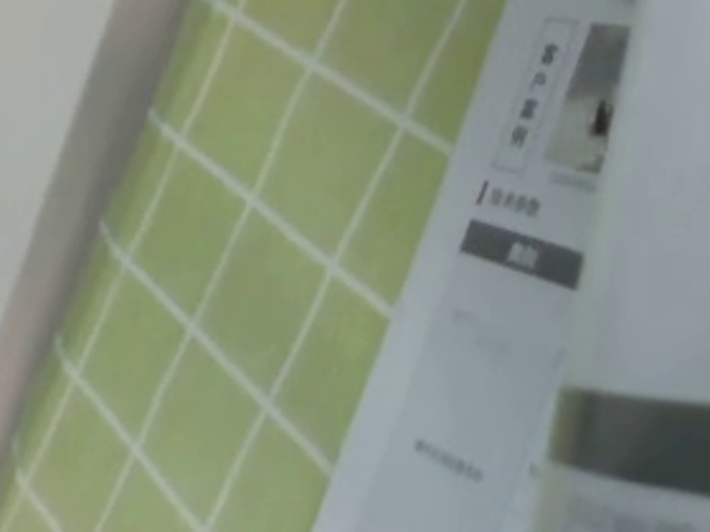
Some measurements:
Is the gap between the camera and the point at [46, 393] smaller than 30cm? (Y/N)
N
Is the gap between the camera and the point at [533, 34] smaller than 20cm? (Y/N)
N
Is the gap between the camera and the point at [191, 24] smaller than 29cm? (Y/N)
N
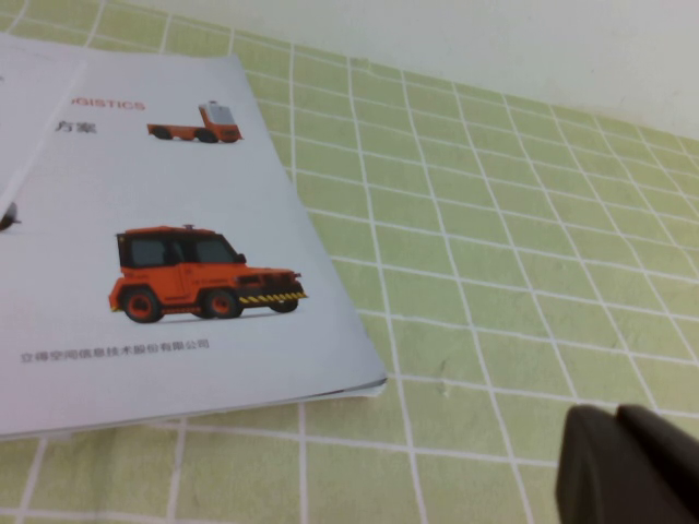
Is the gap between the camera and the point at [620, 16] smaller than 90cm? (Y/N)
Y
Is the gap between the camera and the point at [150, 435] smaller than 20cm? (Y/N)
N
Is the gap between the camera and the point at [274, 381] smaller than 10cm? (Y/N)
N
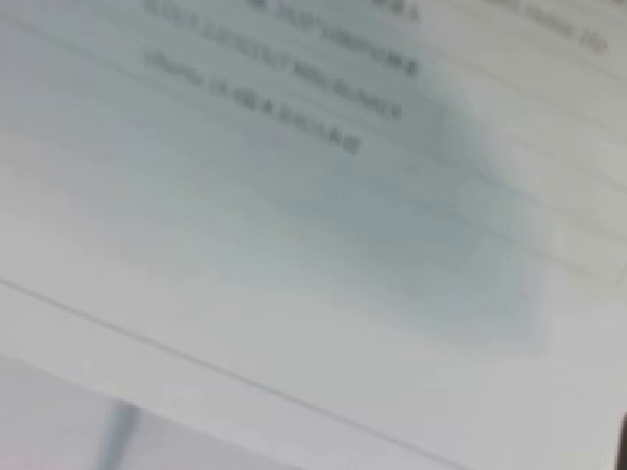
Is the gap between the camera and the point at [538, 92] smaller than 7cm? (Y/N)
N
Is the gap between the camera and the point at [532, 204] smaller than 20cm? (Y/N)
Y
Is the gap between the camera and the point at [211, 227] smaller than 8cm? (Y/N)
N
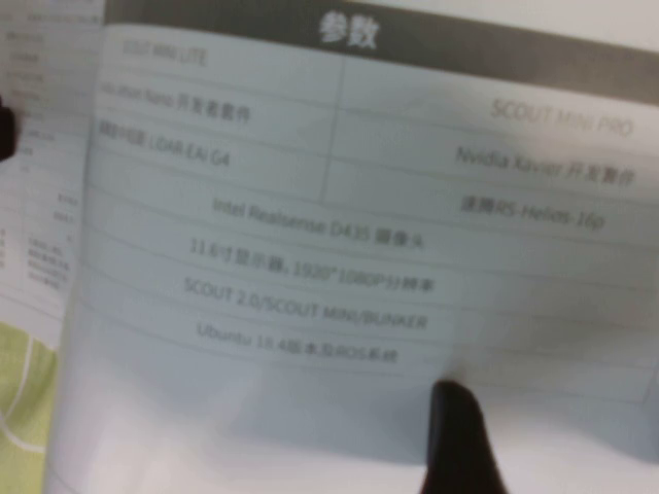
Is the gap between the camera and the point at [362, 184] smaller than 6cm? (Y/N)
N
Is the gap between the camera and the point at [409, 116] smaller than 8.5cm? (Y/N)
N
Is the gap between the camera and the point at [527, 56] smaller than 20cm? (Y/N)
Y
